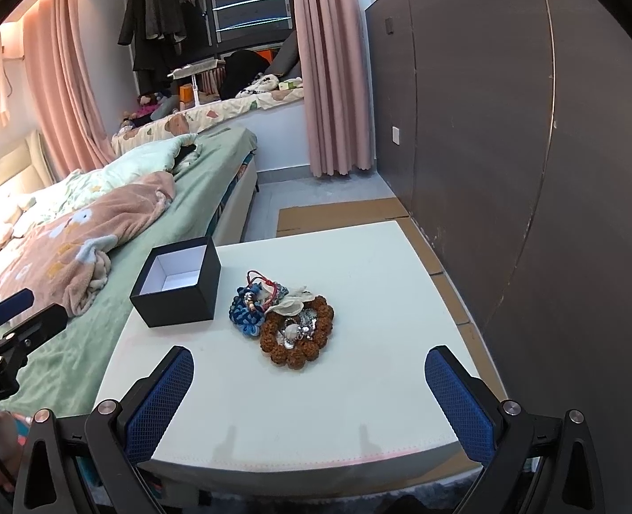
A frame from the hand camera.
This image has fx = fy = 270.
distance from camera to the white table at column 349, row 387?

0.238 metres

What distance separates the spot at pixel column 300, row 333 from the camera?

0.274 metres

Is the spot at pixel column 428, row 230 less than 0.5 metres from the camera?

no

Would the spot at pixel column 331, row 341 be more than 0.7 metres from the camera in this shot?

no

Which is the closer of the two, the pink blanket at column 82, row 249 or the spot at pixel column 355, row 322?

the spot at pixel column 355, row 322

Is it the spot at pixel column 346, row 476 or the spot at pixel column 474, row 359 that's closer to the camera?

the spot at pixel column 346, row 476

